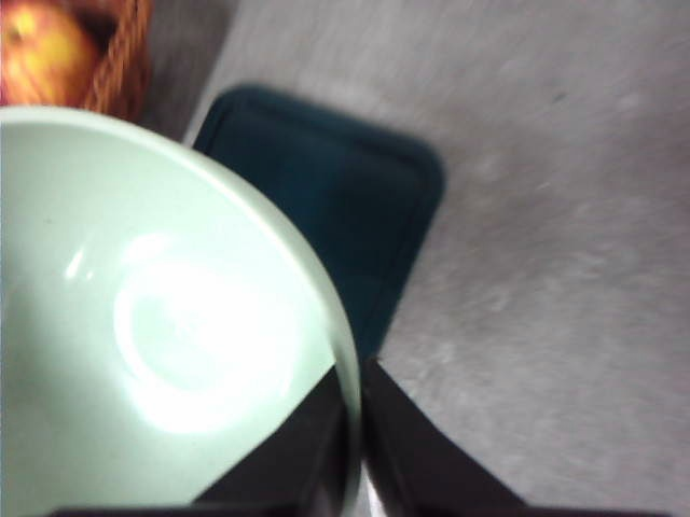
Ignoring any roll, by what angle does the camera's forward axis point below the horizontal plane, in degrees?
76
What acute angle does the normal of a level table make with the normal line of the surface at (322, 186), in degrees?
1
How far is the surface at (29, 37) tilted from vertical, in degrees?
79
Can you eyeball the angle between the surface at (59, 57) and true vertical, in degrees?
43
